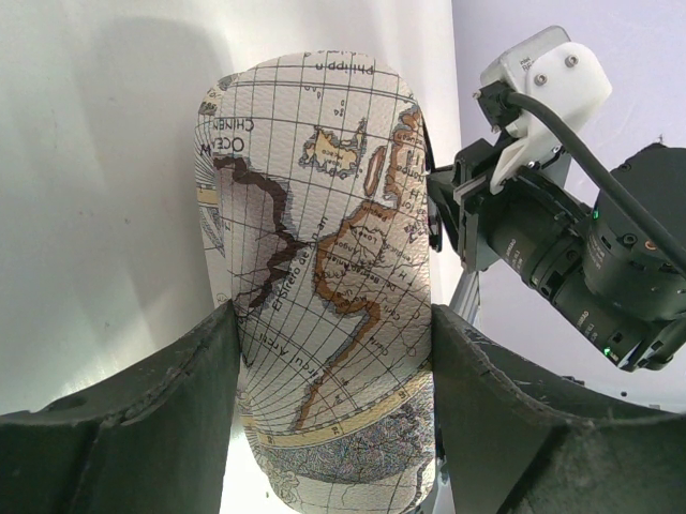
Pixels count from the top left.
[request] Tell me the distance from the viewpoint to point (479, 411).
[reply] 3.7 inches
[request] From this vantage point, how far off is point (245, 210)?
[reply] 4.8 inches
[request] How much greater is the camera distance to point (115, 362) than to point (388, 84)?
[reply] 0.9 inches
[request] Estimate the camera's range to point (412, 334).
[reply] 5.3 inches
